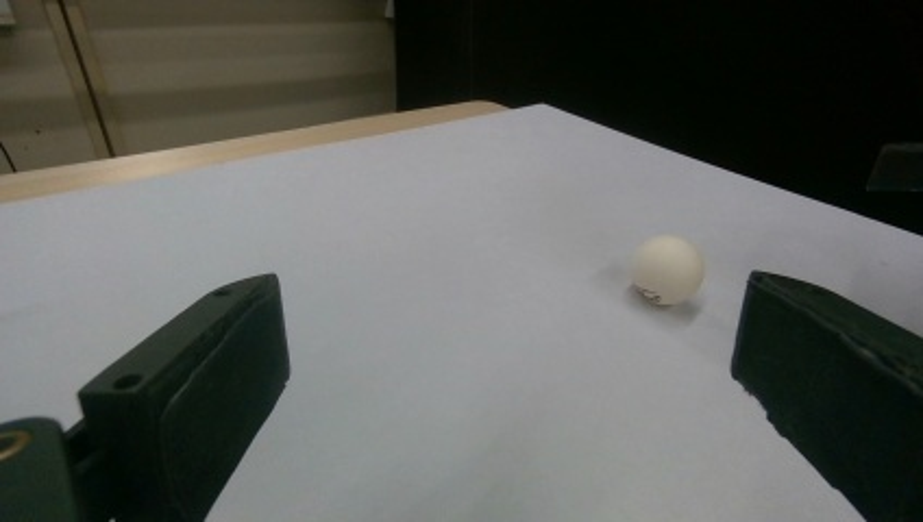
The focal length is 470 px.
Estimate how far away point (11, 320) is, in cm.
21.5
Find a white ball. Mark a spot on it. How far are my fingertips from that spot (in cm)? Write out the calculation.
Where the fingertips would meet: pixel (501, 292), depth ≈ 11.4 cm
White ball: pixel (667, 266), depth ≈ 25.4 cm
Forward = object depth - fingertip depth = 25.4 - 11.4 = 14.0 cm
Right of the fingertips ≈ 10.1 cm
Down from the fingertips ≈ -0.5 cm
Straight-line distance = √(forward² + right² + down²) = √(14.0² + 10.1² + (-0.5)²) = 17.3 cm
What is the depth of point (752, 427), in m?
0.21
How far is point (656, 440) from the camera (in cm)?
19.8
